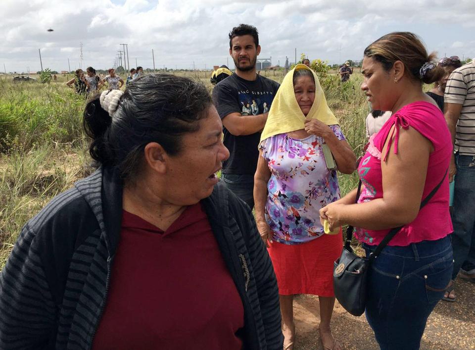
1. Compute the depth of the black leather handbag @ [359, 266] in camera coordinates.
183.4 cm
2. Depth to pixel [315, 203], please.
224.2 cm
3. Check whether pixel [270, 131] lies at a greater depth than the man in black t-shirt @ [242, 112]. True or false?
false
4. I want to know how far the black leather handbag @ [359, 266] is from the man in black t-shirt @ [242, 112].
110.3 cm
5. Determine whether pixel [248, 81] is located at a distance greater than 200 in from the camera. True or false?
false
